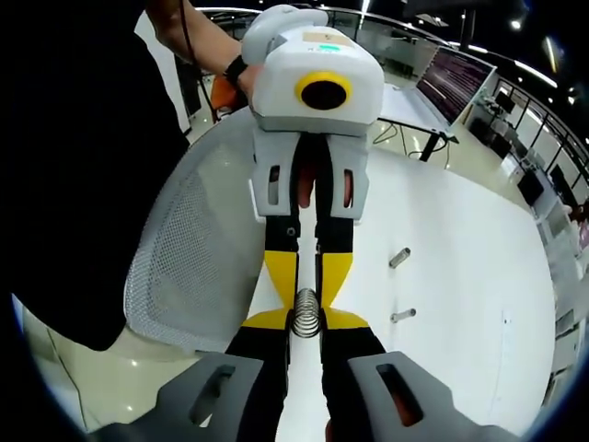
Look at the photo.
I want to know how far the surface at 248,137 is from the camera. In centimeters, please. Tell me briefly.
33.4 centimeters, roughly.
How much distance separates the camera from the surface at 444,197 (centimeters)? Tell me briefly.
Depth: 42.5 centimeters.
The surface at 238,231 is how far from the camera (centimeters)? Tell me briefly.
I'd say 32.1 centimeters.
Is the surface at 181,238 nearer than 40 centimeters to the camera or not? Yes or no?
yes
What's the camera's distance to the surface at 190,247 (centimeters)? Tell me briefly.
Somewhere near 22.6 centimeters.
